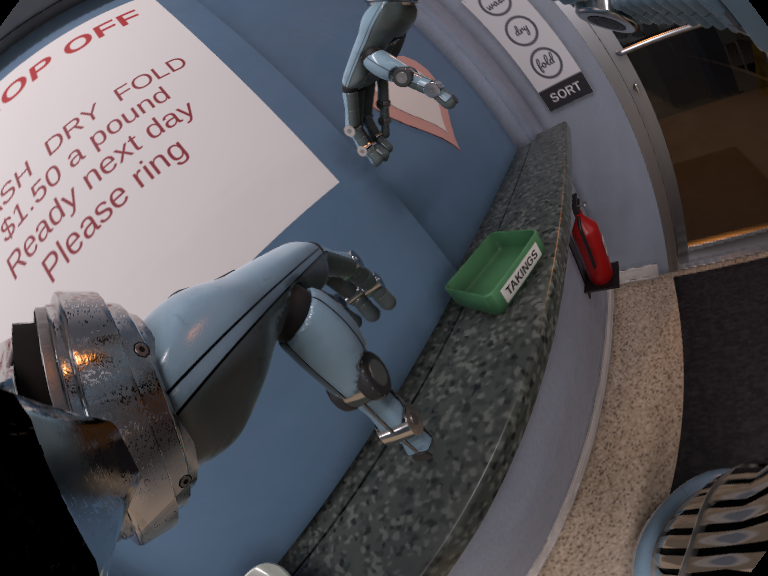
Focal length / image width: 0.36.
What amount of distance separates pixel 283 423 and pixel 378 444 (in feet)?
0.415

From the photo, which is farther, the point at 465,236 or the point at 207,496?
the point at 465,236

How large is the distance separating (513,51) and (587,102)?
0.374m

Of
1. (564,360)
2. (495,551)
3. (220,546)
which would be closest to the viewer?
(220,546)

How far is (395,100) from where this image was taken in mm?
510

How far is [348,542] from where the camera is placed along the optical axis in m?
0.219

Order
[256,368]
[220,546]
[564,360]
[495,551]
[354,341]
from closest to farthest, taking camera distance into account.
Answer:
[256,368] < [354,341] < [220,546] < [495,551] < [564,360]

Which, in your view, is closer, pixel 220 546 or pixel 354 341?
pixel 354 341

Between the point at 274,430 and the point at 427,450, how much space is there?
0.716 feet

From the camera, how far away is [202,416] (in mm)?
49

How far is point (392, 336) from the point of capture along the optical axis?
38.5cm

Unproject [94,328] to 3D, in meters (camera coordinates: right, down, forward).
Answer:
(-0.055, 0.008, 0.032)

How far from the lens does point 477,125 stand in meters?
0.710

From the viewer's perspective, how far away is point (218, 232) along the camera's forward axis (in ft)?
0.891

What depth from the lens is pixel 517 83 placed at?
34.97 inches

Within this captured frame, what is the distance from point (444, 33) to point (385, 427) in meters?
1.092

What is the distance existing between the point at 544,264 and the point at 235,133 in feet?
1.515

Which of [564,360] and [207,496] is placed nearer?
[207,496]

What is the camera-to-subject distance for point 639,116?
0.647 m

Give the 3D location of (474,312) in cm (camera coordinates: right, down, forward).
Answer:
(13.5, 3.6, 40.1)

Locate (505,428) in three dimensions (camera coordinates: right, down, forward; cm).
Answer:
(11.7, 13.5, 22.9)

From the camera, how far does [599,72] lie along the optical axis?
63.5 cm

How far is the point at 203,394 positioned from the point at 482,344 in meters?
0.338
